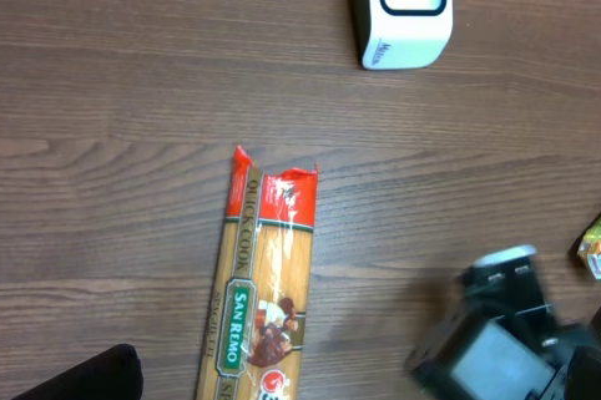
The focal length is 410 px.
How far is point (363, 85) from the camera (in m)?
0.439
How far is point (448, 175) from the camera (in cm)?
44.8
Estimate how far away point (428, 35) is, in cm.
40.3
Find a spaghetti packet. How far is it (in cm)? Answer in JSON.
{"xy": [247, 390], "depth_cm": 32.8}
